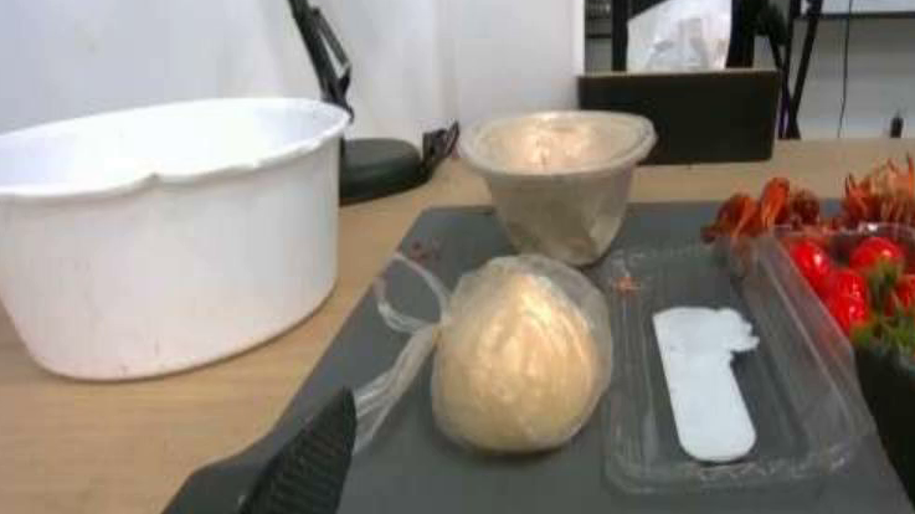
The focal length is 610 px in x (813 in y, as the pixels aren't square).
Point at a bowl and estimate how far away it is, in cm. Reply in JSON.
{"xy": [560, 179], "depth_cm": 38.2}
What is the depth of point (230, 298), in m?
0.352
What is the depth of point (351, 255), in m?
0.507
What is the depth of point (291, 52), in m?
0.792
